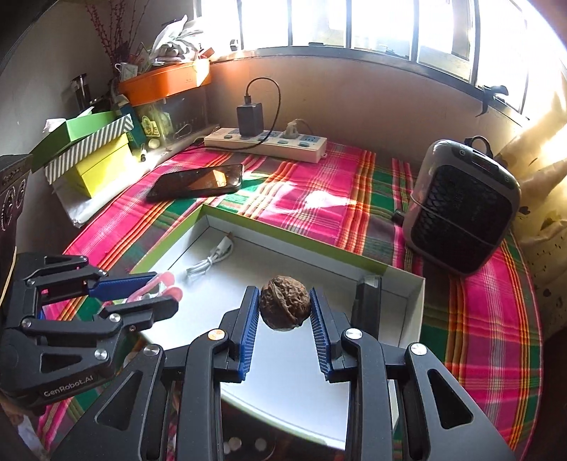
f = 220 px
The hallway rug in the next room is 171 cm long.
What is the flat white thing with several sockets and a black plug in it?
A power strip
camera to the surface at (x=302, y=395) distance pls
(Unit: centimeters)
About 13.0cm from the camera.
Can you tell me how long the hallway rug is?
The hallway rug is 171 cm long.
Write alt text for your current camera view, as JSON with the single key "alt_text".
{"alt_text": "A robot gripper over a white-bottomed tray holding a few small items, on a table with a bright plaid cloth near a window."}
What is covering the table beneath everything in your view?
It is a brightly coloured plaid tablecloth.
